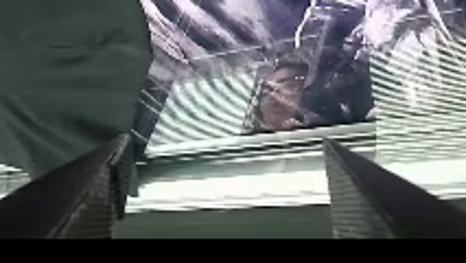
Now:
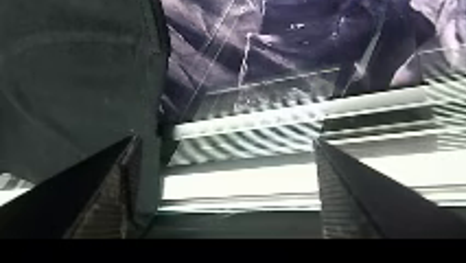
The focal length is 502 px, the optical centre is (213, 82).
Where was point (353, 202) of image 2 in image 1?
on the gripper
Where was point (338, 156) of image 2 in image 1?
on the gripper
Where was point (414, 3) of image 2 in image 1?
[388, 67]
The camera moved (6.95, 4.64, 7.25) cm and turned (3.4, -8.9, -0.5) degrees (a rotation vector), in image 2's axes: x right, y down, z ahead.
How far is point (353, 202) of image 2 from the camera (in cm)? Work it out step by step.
In image 1: it moves with the camera, so can't triangulate
Depth ≈ 12.7 cm
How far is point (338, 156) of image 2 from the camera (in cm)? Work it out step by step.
In image 1: it moves with the camera, so can't triangulate
Depth ≈ 14.5 cm
